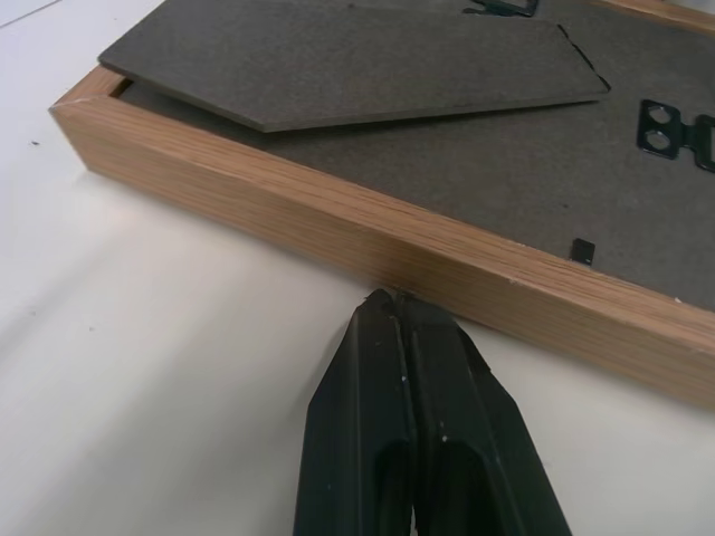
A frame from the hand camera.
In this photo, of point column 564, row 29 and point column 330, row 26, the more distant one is point column 564, row 29.
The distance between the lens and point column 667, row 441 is 99 mm.
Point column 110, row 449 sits 89 mm from the camera.
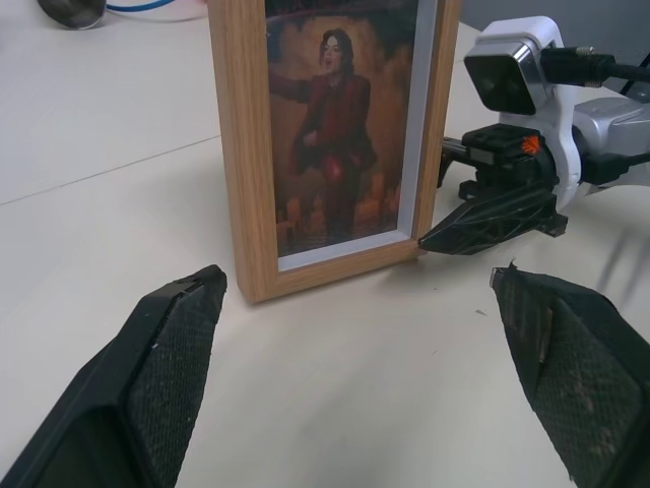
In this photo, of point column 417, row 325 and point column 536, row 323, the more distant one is point column 417, row 325.
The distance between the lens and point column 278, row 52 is 163 mm.
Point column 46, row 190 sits 244 mm from the camera.
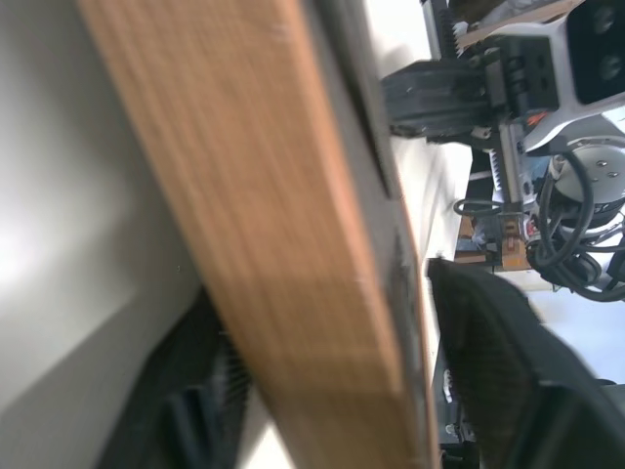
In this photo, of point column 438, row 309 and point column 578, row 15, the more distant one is point column 578, row 15.
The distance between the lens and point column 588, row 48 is 154 mm.
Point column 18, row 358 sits 64 mm from the camera.
